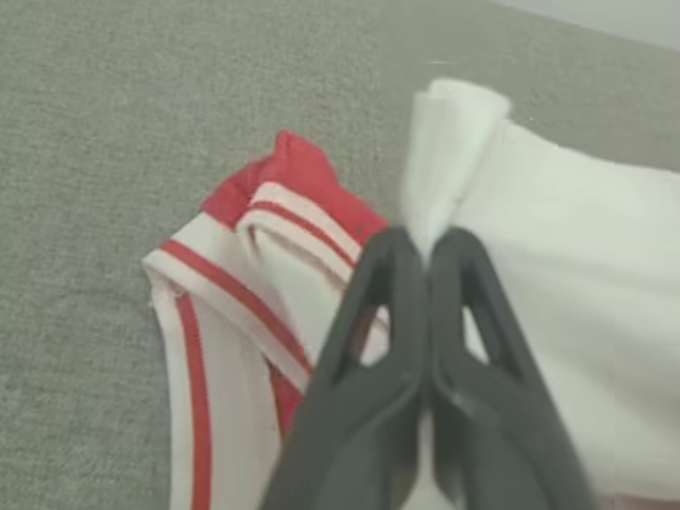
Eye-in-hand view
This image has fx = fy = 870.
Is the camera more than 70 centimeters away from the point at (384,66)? No.
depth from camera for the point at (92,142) 24.4 centimeters.
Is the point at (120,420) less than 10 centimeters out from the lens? No.
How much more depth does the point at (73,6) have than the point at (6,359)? 10.9 centimeters.
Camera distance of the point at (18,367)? 18.8 centimeters.
